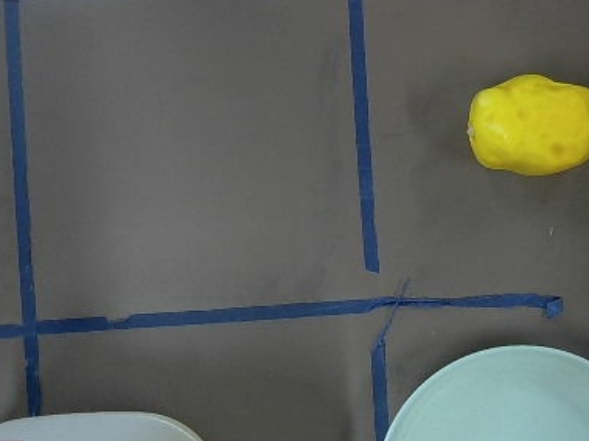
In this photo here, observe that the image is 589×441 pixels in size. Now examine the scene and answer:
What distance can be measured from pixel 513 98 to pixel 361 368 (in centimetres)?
21.4

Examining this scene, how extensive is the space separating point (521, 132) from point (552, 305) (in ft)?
0.435

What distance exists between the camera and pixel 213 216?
521 millimetres

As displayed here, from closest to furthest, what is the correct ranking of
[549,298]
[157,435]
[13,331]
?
[157,435]
[549,298]
[13,331]

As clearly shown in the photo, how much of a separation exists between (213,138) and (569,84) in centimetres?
24.6

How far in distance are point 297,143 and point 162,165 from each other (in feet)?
0.319

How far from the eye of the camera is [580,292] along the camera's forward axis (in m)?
0.498

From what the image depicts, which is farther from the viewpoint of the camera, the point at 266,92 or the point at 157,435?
the point at 266,92

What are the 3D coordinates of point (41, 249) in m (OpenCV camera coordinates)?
(-0.179, 0.021, 0.531)

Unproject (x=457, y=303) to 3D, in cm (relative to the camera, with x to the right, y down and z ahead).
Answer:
(11.6, 5.9, 50.6)

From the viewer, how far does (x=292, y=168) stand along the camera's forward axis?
516 millimetres

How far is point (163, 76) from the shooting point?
52.4 centimetres

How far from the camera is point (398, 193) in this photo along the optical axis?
1.672 ft

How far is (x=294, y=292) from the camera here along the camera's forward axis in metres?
0.516

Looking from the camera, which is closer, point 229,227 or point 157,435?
point 157,435

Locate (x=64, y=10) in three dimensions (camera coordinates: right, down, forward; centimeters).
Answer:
(-16.2, -14.9, 53.0)

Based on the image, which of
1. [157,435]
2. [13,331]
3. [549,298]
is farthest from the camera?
[13,331]

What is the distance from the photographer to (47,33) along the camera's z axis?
53.1cm

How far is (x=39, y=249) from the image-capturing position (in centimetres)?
53.1

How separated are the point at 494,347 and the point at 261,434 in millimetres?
177

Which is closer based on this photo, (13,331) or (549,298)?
(549,298)

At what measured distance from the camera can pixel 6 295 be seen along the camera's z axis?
0.533 meters

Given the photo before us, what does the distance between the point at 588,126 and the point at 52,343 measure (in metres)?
0.397
